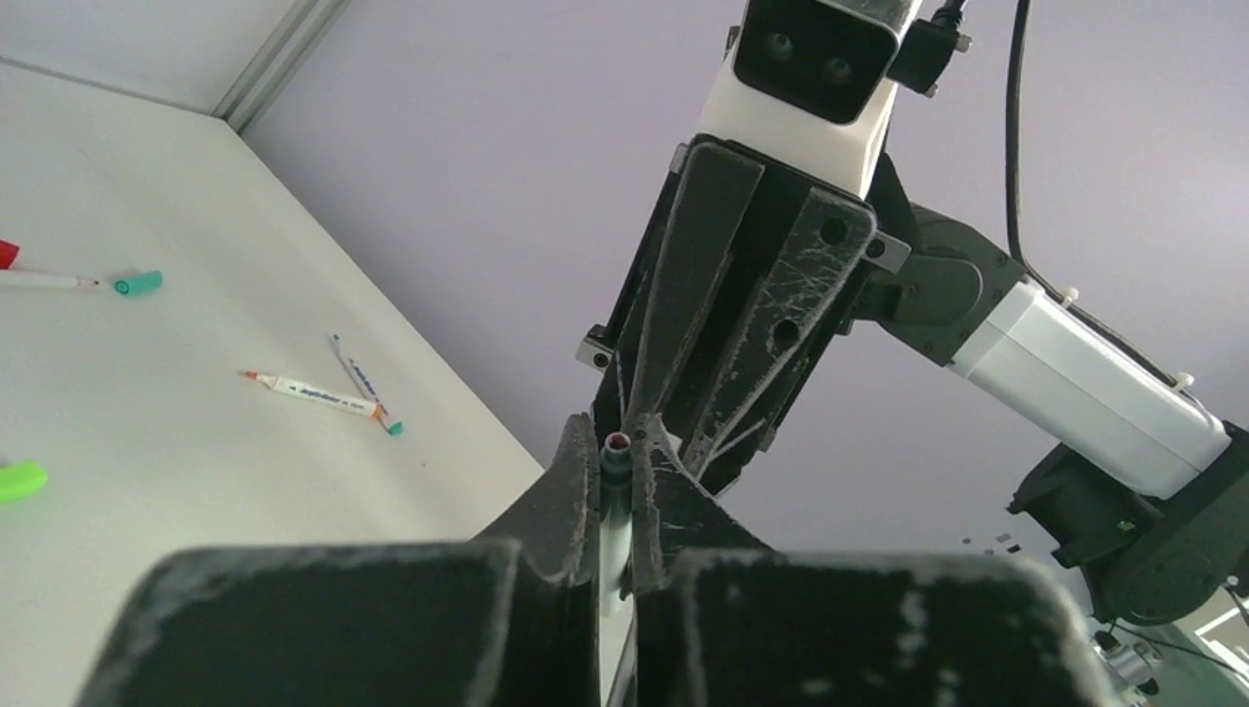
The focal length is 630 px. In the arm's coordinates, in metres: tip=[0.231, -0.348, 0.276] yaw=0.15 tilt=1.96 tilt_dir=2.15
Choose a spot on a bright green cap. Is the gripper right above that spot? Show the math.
Bright green cap: at (24, 477)
Where the gripper would land: below the image
Error right in the image ≈ -0.140 m
Error up in the image ≈ 0.126 m
Image right, in the arm's axes = (cos(yaw), sin(yaw)) = (cos(0.15), sin(0.15)) = (0.989, 0.149)
Image up, in the arm's axes = (-sin(yaw), cos(yaw)) = (-0.149, 0.989)
Move = error right × image right + error up × image up = -0.140 × (0.989, 0.149) + 0.126 × (-0.149, 0.989) = (-0.157, 0.104) m
New position = tip + move = (0.231, -0.348) + (-0.157, 0.104) = (0.074, -0.244) m
Distance to move = √((-0.157)² + 0.104²) = 0.188 m
Lined up (within 0.02 m)? 0.188 ≥ 0.02, so no
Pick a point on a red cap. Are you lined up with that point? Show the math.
Red cap: at (11, 249)
Where the gripper would land: below the image
Error right in the image ≈ -0.263 m
Error up in the image ≈ 0.236 m
Image right, in the arm's axes = (cos(yaw), sin(yaw)) = (cos(0.15), sin(0.15)) = (0.989, 0.149)
Image up, in the arm's axes = (-sin(yaw), cos(yaw)) = (-0.149, 0.989)
Move = error right × image right + error up × image up = -0.263 × (0.989, 0.149) + 0.236 × (-0.149, 0.989) = (-0.295, 0.194) m
New position = tip + move = (0.231, -0.348) + (-0.295, 0.194) = (-0.064, -0.154) m
Distance to move = √((-0.295)² + 0.194²) = 0.353 m
Lined up (within 0.02 m)? 0.353 ≥ 0.02, so no
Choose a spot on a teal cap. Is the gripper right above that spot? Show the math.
Teal cap: at (136, 286)
Where the gripper would land: below the image
Error right in the image ≈ -0.220 m
Error up in the image ≈ 0.287 m
Image right, in the arm's axes = (cos(yaw), sin(yaw)) = (cos(0.15), sin(0.15)) = (0.989, 0.149)
Image up, in the arm's axes = (-sin(yaw), cos(yaw)) = (-0.149, 0.989)
Move = error right × image right + error up × image up = -0.220 × (0.989, 0.149) + 0.287 × (-0.149, 0.989) = (-0.260, 0.251) m
New position = tip + move = (0.231, -0.348) + (-0.260, 0.251) = (-0.029, -0.097) m
Distance to move = √((-0.260)² + 0.251²) = 0.361 m
Lined up (within 0.02 m)? 0.361 ≥ 0.02, so no
